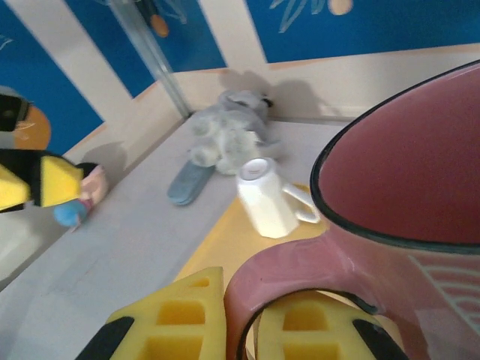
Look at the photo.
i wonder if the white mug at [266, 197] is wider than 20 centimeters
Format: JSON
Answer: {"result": false}
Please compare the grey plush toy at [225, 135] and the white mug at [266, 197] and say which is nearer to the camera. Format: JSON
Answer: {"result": "white mug"}
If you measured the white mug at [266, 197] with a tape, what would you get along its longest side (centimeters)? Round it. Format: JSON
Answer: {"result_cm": 12}
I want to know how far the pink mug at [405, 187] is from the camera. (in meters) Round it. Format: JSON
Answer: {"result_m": 0.11}
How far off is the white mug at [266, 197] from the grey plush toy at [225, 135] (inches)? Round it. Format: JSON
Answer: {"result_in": 8}
